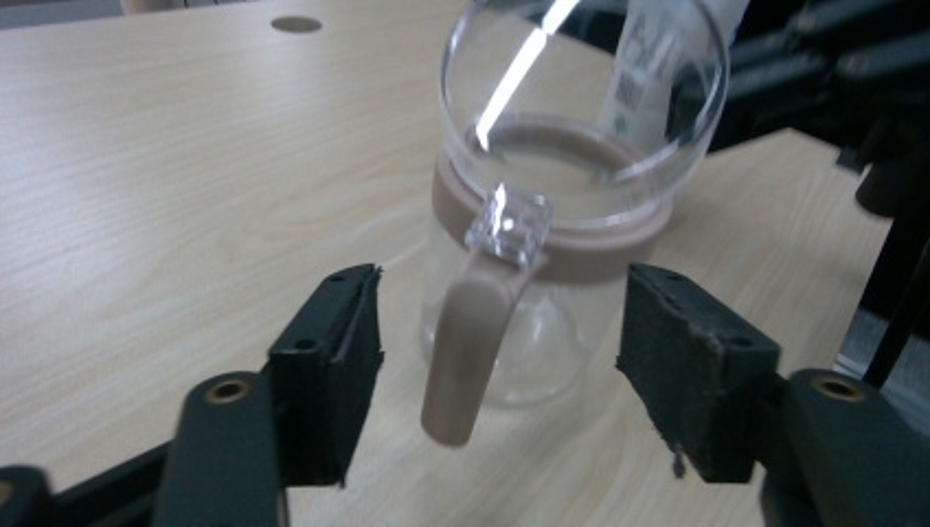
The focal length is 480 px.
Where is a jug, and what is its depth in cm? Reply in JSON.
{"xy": [551, 231], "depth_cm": 13.3}
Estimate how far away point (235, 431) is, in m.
0.060
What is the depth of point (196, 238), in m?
0.243
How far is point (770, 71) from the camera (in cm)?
14.8
